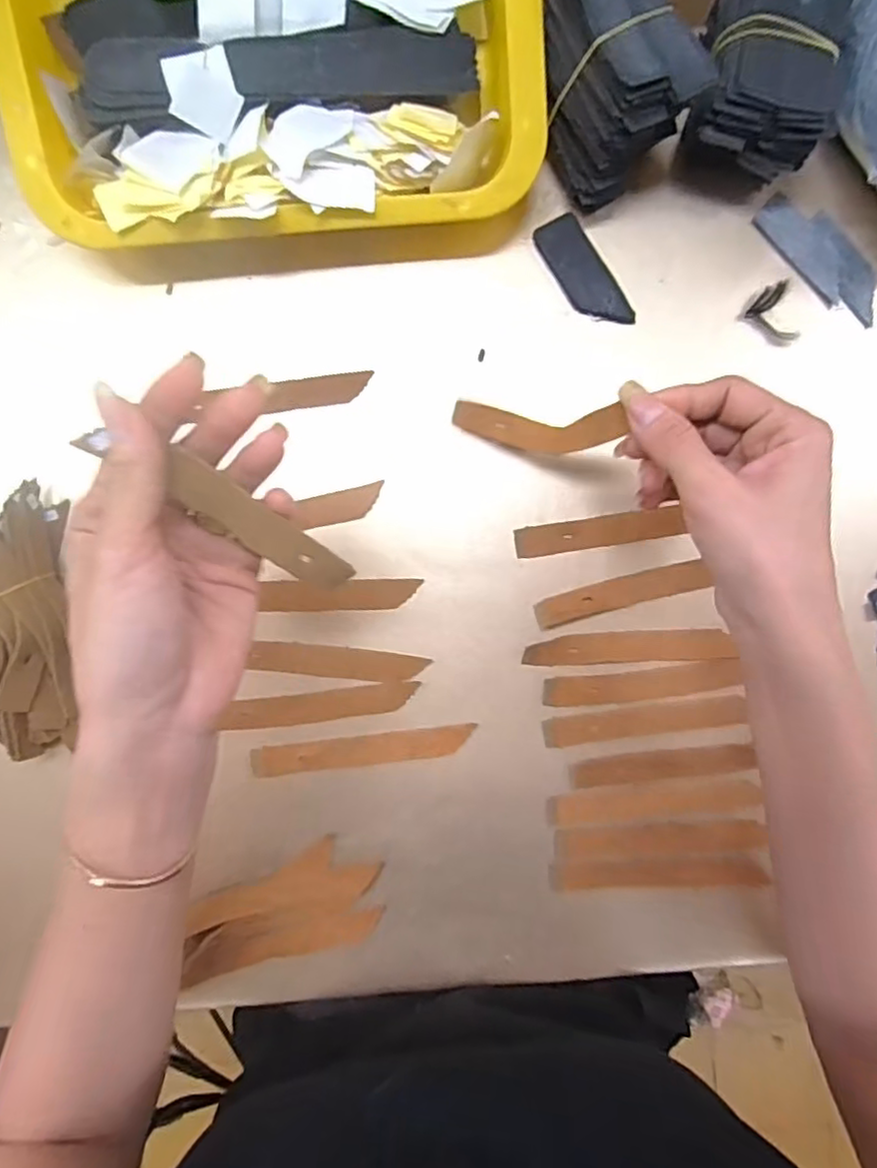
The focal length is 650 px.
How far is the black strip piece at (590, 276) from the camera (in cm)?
35.3
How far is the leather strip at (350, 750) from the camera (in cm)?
36.4
